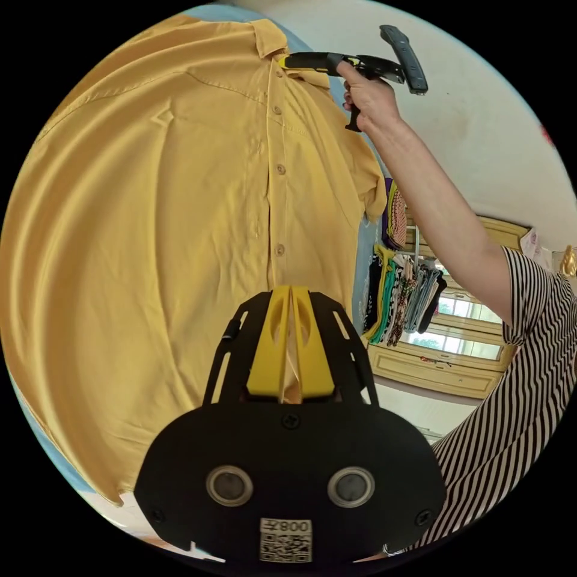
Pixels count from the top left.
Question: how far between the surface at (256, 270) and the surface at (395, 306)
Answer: Measured in 3D, the distance from the surface at (256, 270) to the surface at (395, 306) is 20.8in.

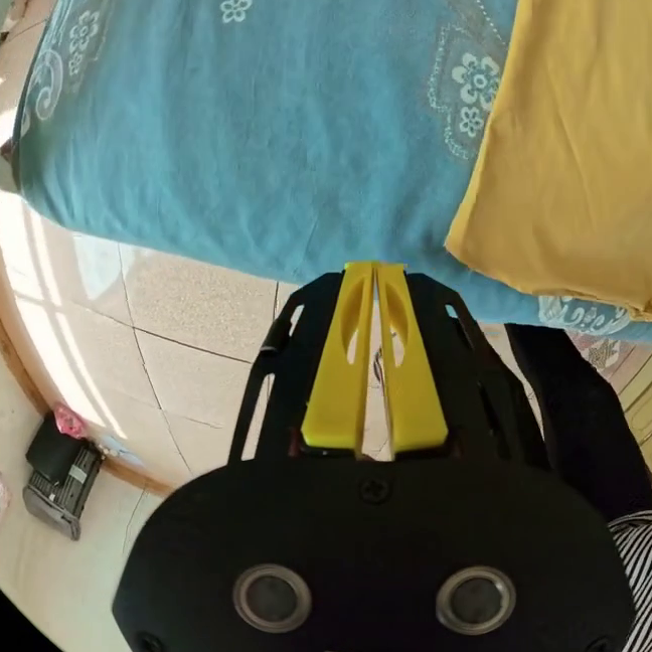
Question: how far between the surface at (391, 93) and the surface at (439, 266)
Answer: Measured in 3D, the distance from the surface at (391, 93) to the surface at (439, 266) is 4.3in.

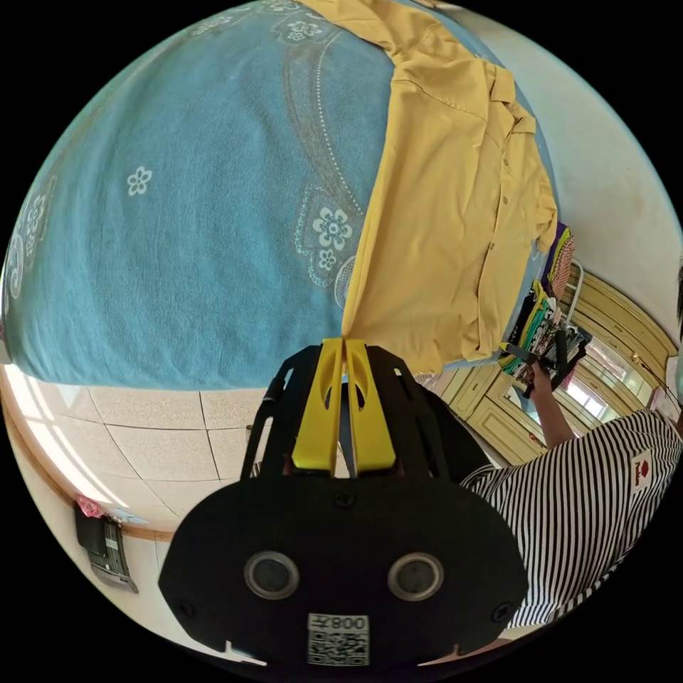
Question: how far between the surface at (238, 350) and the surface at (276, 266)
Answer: Measured in 3D, the distance from the surface at (238, 350) to the surface at (276, 266) is 2.8in.

